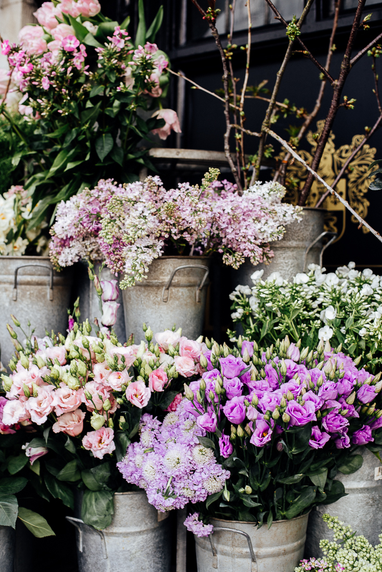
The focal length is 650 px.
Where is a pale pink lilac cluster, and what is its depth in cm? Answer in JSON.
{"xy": [169, 223], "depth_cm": 163.4}
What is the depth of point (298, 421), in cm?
129.5
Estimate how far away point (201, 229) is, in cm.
163.4
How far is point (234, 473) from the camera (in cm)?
138.7
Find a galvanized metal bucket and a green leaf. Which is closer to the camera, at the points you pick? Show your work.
Galvanized metal bucket: at (293, 249), depth ≈ 177.1 cm
Green leaf: at (97, 508), depth ≈ 144.8 cm
Comparison: 144.8 < 177.1
Answer: green leaf
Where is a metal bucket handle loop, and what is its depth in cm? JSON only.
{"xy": [198, 287], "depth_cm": 173.1}
